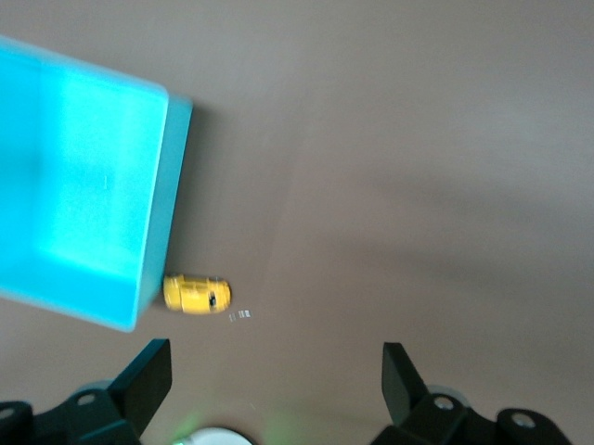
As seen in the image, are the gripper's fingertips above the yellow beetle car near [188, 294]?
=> No.
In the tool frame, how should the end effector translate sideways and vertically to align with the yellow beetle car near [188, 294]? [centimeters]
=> Left: 16.1 centimeters, down: 7.6 centimeters.
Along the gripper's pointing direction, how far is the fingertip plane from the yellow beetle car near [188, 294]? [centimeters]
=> 38.1 centimeters.
